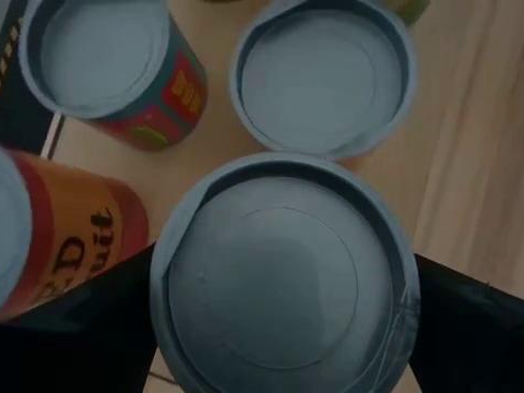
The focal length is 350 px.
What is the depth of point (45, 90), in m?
0.139
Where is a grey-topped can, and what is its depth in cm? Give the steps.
Location: (324, 71)
Edge pixels: (230, 79), (416, 79)
Size in pixels = 416 - 230 = 186 px
True size ≈ 6.3 cm
Distance from the camera = focal length * true size / size in pixels = 350 * 6.3 / 186 = 11.9 cm
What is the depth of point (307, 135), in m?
0.122
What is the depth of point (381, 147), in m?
0.171
